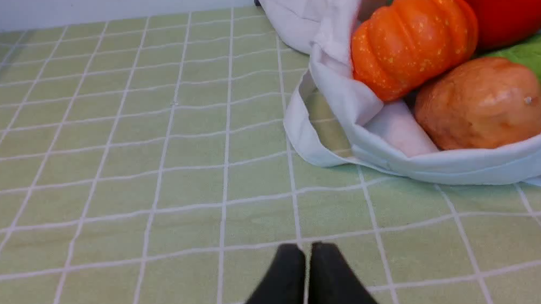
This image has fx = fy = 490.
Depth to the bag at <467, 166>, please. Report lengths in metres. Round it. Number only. 0.27
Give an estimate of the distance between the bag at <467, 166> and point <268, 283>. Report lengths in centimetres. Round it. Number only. 21
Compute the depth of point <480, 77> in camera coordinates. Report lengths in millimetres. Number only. 271
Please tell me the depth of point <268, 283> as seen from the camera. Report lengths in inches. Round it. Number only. 4
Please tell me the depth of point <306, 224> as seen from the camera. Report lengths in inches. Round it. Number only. 12
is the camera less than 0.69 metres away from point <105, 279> Yes
